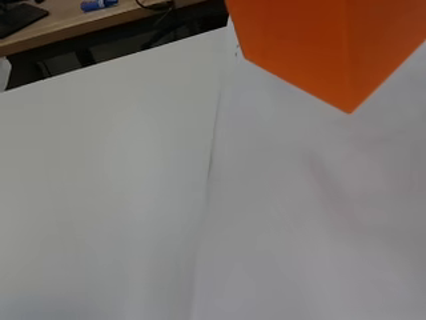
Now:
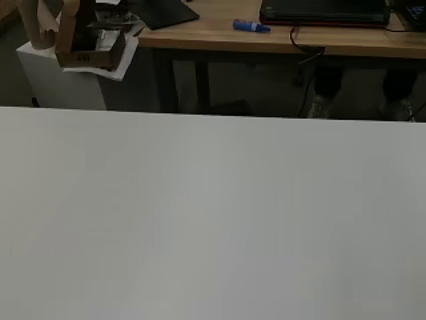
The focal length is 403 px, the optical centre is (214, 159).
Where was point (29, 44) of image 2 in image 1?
out of view
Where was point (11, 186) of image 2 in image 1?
out of view
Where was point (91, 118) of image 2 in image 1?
out of view
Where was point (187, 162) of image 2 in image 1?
out of view
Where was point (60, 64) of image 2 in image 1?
out of view
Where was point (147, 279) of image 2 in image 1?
out of view
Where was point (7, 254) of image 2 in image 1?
out of view
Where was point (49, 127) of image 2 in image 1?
out of view
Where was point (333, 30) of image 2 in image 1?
out of view
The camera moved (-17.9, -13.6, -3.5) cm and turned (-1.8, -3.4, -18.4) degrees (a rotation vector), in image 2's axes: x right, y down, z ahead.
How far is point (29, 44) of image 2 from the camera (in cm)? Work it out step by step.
Match in image 1: out of view, so can't triangulate
Estimated depth ≈ 131.3 cm
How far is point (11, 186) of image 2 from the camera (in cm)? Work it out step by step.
Match in image 1: out of view, so can't triangulate
Estimated depth ≈ 55.4 cm
